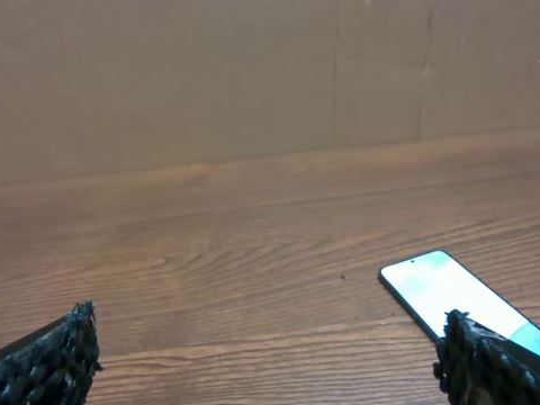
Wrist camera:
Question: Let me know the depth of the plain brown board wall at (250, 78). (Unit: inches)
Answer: 22.1 inches.

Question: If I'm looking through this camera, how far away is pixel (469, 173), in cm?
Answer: 50.9 centimetres.

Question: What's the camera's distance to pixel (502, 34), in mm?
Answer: 567 millimetres.

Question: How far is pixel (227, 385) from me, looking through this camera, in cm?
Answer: 26.5 centimetres.

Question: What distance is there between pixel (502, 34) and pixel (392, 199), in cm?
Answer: 35.0 centimetres.

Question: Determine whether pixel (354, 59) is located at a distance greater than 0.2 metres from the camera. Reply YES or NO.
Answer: YES.

